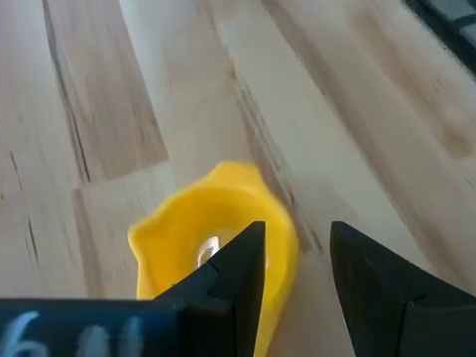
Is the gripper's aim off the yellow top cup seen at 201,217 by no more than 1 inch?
no
